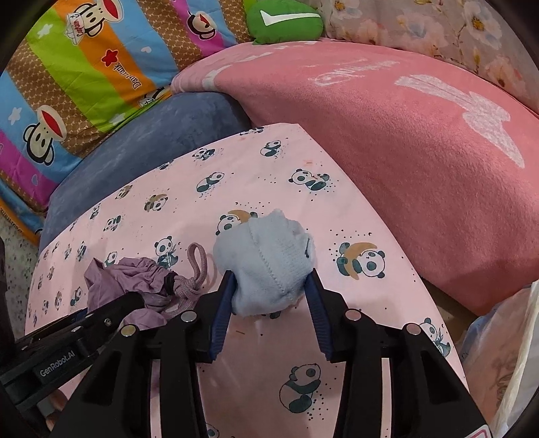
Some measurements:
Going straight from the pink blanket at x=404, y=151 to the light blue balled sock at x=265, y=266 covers 20.0 cm.
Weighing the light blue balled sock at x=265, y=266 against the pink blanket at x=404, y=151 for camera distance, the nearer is the light blue balled sock.
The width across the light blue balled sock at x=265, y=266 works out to 4.8 cm.
